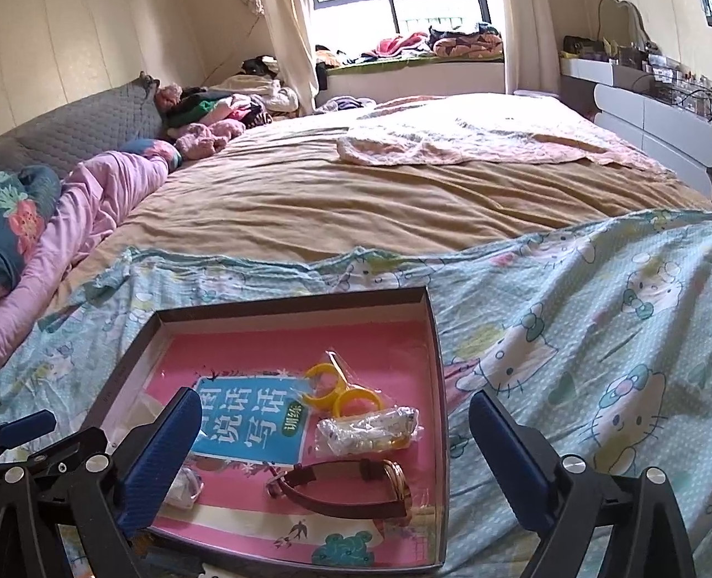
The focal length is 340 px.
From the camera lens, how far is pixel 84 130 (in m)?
1.164

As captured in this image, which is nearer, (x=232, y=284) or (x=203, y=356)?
(x=203, y=356)

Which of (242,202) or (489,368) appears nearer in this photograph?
(489,368)

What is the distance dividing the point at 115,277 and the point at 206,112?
1599 millimetres

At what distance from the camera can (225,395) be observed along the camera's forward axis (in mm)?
271

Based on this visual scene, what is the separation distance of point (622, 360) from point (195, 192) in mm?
991

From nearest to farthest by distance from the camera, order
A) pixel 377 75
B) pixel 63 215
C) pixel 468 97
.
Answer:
pixel 63 215 → pixel 468 97 → pixel 377 75

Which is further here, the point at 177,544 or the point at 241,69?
the point at 241,69

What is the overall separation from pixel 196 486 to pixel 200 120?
6.644 ft

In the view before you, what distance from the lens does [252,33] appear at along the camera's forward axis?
2052 millimetres

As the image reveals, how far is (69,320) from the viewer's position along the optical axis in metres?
0.435

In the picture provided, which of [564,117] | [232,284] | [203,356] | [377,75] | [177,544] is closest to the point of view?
[177,544]

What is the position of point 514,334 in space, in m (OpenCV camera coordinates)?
(0.129, 0.036, 0.252)

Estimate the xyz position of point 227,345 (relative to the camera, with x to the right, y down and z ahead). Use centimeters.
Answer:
(-13.1, 5.7, 32.6)

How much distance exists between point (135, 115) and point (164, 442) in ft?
6.996

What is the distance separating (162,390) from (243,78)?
2419 mm

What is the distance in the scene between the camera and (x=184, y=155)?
1.329m

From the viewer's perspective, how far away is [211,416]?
253 millimetres

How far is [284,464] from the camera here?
0.214 meters

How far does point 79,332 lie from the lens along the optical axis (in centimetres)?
41.4

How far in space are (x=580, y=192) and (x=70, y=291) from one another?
102.3cm

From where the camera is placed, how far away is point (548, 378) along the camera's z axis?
0.218m

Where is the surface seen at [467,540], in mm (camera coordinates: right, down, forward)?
(69, 148, 152)
